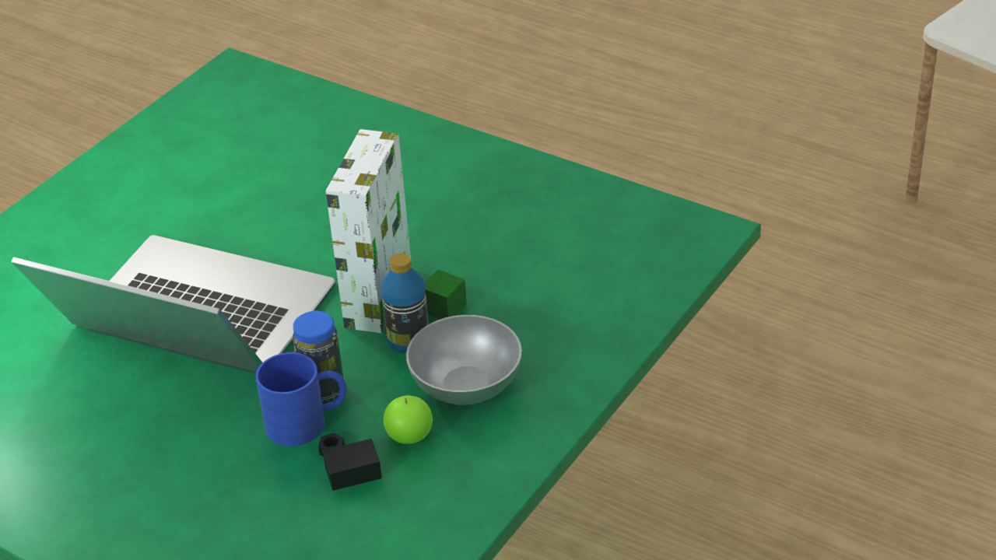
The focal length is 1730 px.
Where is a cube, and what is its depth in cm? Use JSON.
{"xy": [445, 295], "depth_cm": 255.2}
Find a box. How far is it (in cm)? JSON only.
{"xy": [352, 464], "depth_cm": 231.2}
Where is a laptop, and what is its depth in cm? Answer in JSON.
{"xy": [183, 323], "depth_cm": 241.2}
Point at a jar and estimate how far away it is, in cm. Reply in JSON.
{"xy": [320, 348], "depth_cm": 238.3}
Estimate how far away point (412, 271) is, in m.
2.468
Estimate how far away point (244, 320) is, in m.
2.584
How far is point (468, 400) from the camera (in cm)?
238.9
